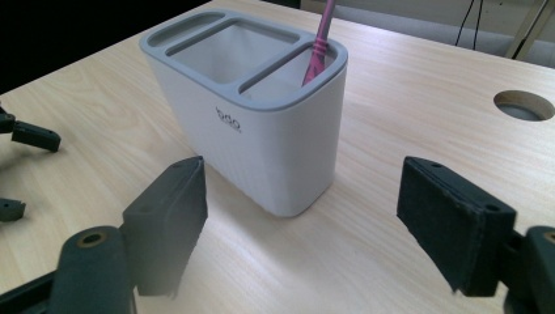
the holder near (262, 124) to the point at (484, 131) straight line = 0.236 m.
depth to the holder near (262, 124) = 0.145 m.
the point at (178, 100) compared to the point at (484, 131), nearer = The point at (178, 100).
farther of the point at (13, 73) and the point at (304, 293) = The point at (13, 73).
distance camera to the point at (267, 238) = 0.214 m.
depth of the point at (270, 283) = 0.192 m.
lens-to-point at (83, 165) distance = 0.291 m.
